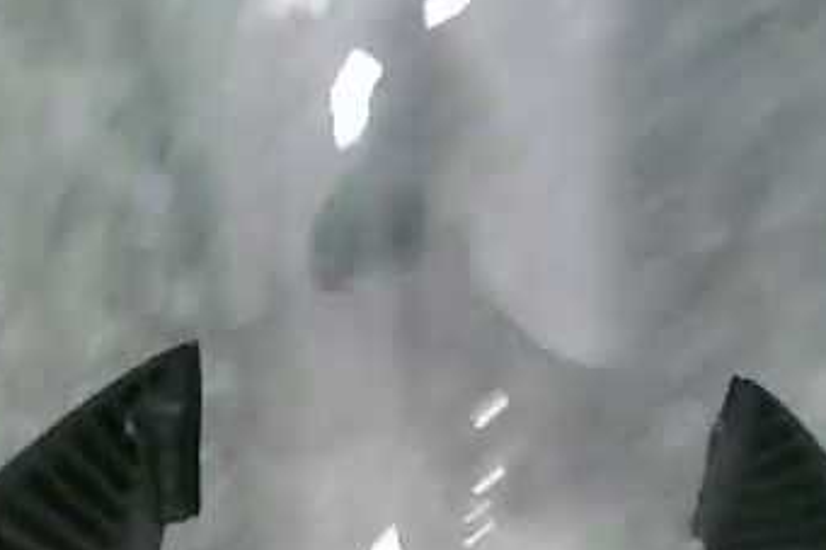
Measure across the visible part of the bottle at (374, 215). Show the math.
Real span ~ 5.2 cm
Edge pixels: (225, 231), (620, 190)
Span in the image = sqrt((620 - 225)**2 + (231 - 190)**2) = 397 px
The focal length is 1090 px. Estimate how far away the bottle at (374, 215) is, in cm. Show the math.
Depth = focal length * real span / span in the image = 1090 * 5.2 / 397 = 14.3 cm
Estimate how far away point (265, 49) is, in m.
0.135
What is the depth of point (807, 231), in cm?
14.5
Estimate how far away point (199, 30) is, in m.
0.134
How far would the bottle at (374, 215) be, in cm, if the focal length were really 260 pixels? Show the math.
Depth = focal length * real span / span in the image = 260 * 5.2 / 397 = 3.4 cm
